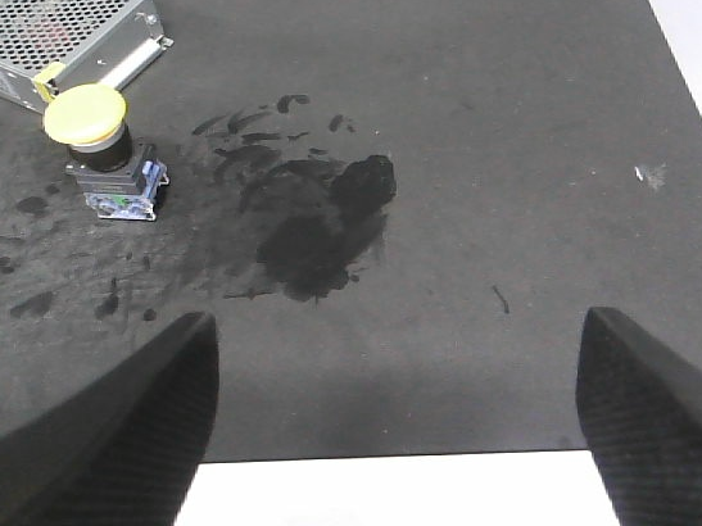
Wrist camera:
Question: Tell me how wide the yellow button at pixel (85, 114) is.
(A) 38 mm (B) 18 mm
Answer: A

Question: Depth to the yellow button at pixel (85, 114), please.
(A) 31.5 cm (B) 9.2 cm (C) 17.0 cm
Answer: A

